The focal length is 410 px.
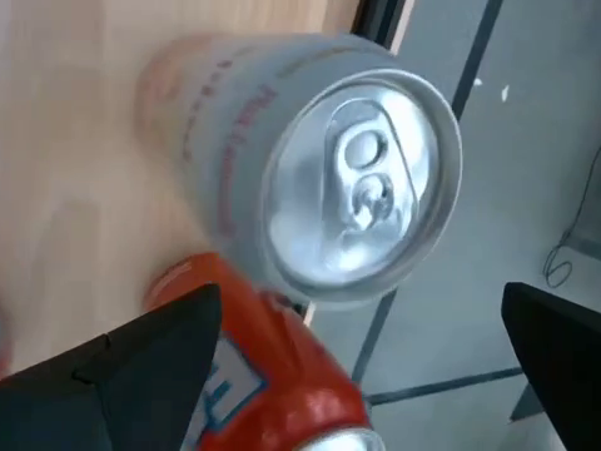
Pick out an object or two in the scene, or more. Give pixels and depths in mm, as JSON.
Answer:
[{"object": "pale pink can", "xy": [306, 188], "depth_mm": 83}]

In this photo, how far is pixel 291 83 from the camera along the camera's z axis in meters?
0.082

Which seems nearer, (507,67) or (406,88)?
(406,88)

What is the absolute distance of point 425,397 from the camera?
2.066 m

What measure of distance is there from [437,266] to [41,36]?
169.4 cm

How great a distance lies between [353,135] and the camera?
0.083 meters

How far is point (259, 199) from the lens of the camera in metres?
0.082

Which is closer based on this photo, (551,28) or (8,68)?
(8,68)

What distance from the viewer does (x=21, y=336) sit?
183 millimetres

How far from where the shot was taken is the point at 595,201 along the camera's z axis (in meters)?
2.126

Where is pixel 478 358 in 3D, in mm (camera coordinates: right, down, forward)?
(993, 742, 2186)

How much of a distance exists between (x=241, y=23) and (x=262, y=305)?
0.391ft

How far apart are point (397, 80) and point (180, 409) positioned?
0.269 feet

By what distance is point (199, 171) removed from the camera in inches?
3.69

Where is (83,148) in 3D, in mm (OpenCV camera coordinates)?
(-86, -30, 167)

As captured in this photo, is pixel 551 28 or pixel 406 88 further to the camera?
pixel 551 28

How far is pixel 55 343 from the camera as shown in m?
0.191

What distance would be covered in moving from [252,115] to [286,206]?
0.020 m
